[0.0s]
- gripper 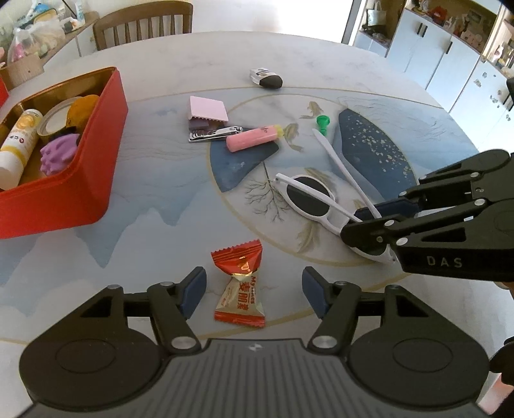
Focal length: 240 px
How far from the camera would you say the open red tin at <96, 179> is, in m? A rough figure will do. Looks like 0.16 meters.
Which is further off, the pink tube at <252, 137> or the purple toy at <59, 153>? Looks like the pink tube.
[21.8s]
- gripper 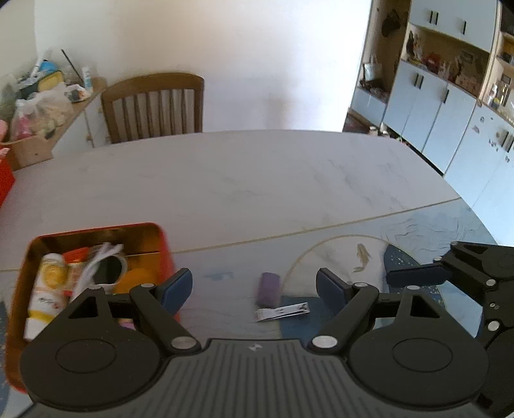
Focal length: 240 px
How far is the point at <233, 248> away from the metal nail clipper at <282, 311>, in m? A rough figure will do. Around 0.10 meters, point to point.
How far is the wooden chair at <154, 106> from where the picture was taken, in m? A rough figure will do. Roughly 0.92 meters.
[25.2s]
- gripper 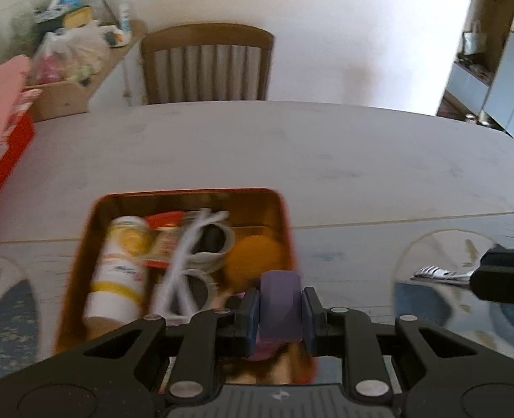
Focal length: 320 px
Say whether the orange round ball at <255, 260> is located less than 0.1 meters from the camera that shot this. no
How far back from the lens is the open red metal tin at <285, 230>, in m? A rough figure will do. 0.27 meters or so.
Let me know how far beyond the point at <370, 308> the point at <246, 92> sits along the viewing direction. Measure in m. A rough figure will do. I'd say 0.83 meters.
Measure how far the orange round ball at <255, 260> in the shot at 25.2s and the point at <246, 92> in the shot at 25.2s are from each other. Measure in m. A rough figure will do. They're about 0.98 meters apart.
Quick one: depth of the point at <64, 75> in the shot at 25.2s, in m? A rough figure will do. 0.53 meters from the camera.
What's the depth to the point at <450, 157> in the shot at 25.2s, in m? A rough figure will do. Looks like 0.48 meters.
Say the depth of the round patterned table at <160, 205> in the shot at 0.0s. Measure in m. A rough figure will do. It's 0.19 meters away.
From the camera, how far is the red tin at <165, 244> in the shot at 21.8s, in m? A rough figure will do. 0.23 meters, roughly.
